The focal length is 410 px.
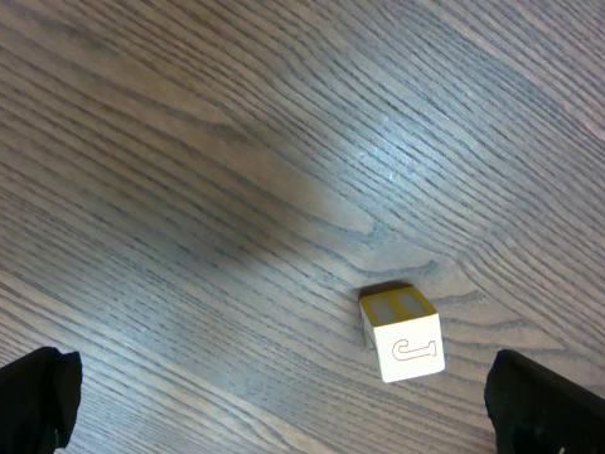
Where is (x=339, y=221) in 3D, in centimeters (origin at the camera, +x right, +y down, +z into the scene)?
(1.7, -0.3, 20.0)

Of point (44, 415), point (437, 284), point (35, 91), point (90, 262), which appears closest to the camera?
point (44, 415)

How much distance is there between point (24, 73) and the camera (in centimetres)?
16.7

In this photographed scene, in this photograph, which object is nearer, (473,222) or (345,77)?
(345,77)

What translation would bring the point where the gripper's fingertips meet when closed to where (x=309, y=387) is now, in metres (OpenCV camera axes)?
(0.012, 0.054, 0.130)

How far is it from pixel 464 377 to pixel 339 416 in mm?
72

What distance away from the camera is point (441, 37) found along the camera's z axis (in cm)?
18.1

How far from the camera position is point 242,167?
0.188m

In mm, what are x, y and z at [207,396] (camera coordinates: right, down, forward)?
(-52, 93, 221)

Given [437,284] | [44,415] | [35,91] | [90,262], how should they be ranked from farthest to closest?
1. [437,284]
2. [90,262]
3. [35,91]
4. [44,415]

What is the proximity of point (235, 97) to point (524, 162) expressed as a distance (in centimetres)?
13.8

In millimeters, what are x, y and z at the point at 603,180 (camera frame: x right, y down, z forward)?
(143, -22, 207)

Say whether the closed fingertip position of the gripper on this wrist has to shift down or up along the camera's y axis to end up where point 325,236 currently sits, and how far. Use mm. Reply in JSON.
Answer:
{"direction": "up", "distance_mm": 29}

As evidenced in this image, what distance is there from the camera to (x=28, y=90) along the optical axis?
169 millimetres

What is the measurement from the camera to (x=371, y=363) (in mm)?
224

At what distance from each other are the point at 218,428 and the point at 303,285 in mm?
99

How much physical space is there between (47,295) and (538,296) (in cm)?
25.2

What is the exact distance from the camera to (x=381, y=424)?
9.31 inches

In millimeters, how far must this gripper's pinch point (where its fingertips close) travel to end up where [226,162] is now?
115

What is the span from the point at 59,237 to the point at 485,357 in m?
0.230

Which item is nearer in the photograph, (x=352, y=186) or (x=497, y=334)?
(x=352, y=186)

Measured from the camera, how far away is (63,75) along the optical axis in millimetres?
169

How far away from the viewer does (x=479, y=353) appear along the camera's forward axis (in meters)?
0.229

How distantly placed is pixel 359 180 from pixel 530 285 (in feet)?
0.350

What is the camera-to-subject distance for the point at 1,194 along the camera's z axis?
0.180m

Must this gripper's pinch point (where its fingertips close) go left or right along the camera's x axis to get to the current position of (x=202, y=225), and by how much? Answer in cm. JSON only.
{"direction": "left", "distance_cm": 3.9}
